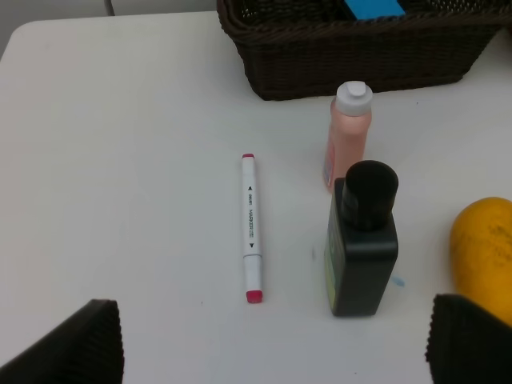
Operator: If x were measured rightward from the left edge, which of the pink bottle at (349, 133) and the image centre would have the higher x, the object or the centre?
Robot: the object
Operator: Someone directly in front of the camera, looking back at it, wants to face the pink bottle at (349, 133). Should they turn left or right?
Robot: left
